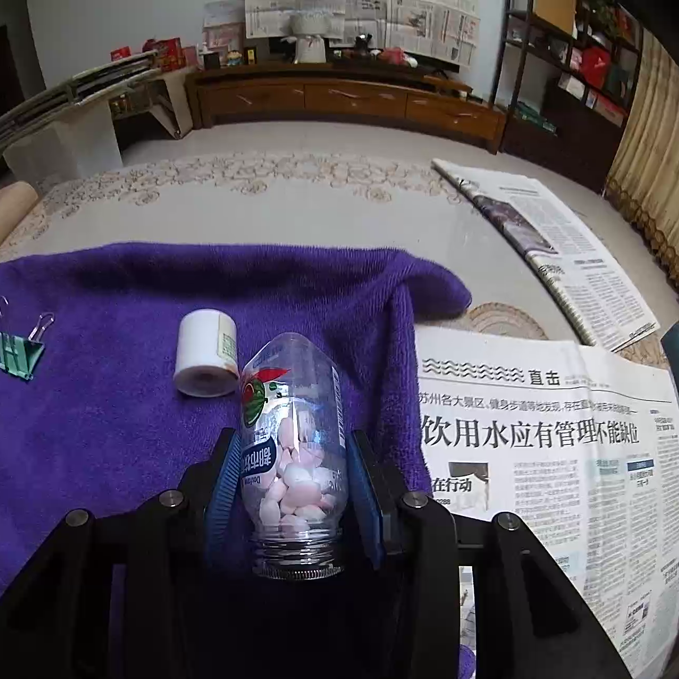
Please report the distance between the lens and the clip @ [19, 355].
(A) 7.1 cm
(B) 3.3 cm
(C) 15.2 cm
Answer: (C)
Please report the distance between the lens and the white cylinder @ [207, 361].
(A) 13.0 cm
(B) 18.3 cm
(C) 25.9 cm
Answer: (A)
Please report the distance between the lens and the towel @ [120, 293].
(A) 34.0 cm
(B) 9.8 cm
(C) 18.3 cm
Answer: (C)
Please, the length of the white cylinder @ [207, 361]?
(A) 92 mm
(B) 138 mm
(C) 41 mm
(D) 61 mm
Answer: (C)
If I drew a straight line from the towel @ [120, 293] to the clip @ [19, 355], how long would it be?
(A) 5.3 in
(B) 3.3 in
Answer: (B)
